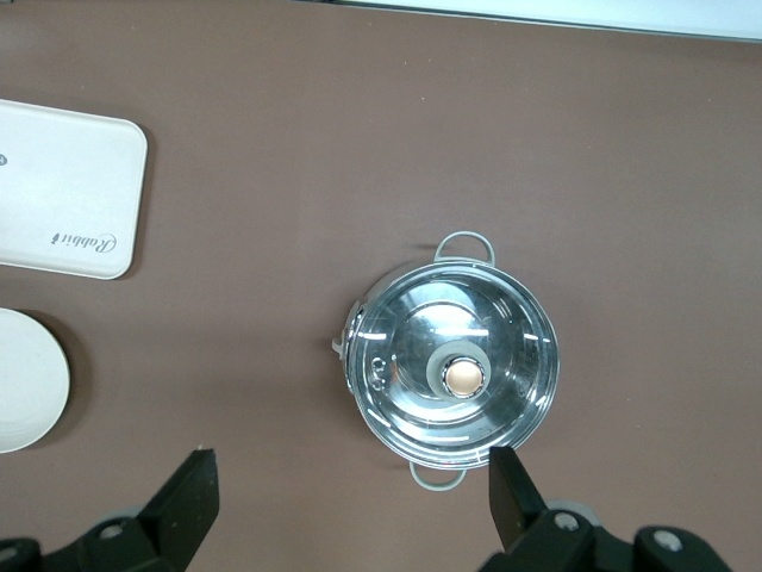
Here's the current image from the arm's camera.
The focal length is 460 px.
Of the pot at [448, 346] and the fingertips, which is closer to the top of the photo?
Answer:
the pot at [448, 346]
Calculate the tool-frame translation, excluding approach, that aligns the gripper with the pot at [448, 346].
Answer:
8.4 cm to the right; 4.3 cm down
